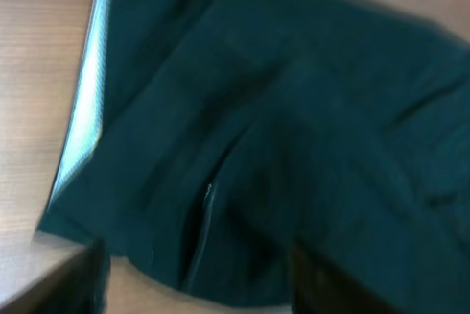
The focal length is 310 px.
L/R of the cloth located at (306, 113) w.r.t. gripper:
Right.
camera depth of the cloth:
24.1 cm.
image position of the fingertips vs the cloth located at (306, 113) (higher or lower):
Lower.
